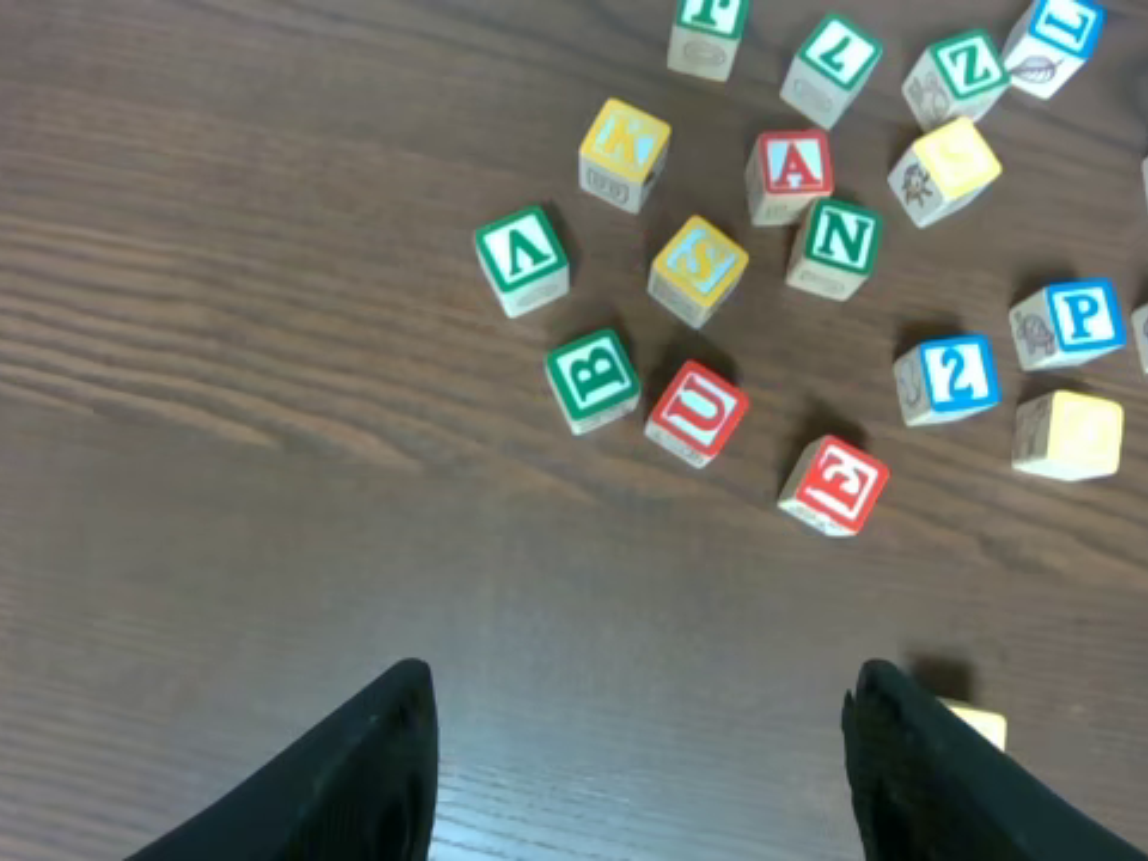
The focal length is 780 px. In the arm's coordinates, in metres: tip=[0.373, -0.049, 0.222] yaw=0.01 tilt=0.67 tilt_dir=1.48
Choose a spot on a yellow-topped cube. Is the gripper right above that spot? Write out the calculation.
Yellow-topped cube: at (1067, 422)
Going straight down, the gripper lands at: (583, 630)
Error right in the image: about 0.194 m
Error up in the image: about 0.085 m
Image right, in the arm's axes = (cos(yaw), sin(yaw)) = (cos(0.01), sin(0.01)) = (1.000, 0.010)
Image up, in the arm's axes = (-sin(yaw), cos(yaw)) = (-0.010, 1.000)
Move = error right * image right + error up * image up = 0.194 * (1.000, 0.010) + 0.085 * (-0.010, 1.000) = (0.193, 0.087) m
New position = tip + move = (0.373, -0.049) + (0.193, 0.087) = (0.566, 0.038) m
Length of the move = sqrt(0.193^2 + 0.087^2) = 0.212 m
Lined up (within 0.02 m)? 0.212 >= 0.02, so no
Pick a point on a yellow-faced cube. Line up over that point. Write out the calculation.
Yellow-faced cube: at (625, 142)
Going straight down, the gripper lands at: (583, 630)
Error right in the image: about 0.012 m
Error up in the image: about 0.199 m
Image right, in the arm's axes = (cos(yaw), sin(yaw)) = (cos(0.01), sin(0.01)) = (1.000, 0.010)
Image up, in the arm's axes = (-sin(yaw), cos(yaw)) = (-0.010, 1.000)
Move = error right * image right + error up * image up = 0.012 * (1.000, 0.010) + 0.199 * (-0.010, 1.000) = (0.010, 0.199) m
New position = tip + move = (0.373, -0.049) + (0.010, 0.199) = (0.383, 0.150) m
Length of the move = sqrt(0.010^2 + 0.199^2) = 0.199 m
Lined up to begin with (within 0.02 m)? 0.199 >= 0.02, so no
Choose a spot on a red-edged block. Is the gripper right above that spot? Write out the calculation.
Red-edged block: at (701, 410)
Going straight down, the gripper lands at: (583, 630)
Error right in the image: about 0.044 m
Error up in the image: about 0.086 m
Image right, in the arm's axes = (cos(yaw), sin(yaw)) = (cos(0.01), sin(0.01)) = (1.000, 0.010)
Image up, in the arm's axes = (-sin(yaw), cos(yaw)) = (-0.010, 1.000)
Move = error right * image right + error up * image up = 0.044 * (1.000, 0.010) + 0.086 * (-0.010, 1.000) = (0.043, 0.086) m
New position = tip + move = (0.373, -0.049) + (0.043, 0.086) = (0.416, 0.037) m
Length of the move = sqrt(0.043^2 + 0.086^2) = 0.096 m
Lined up (within 0.02 m)? 0.096 >= 0.02, so no
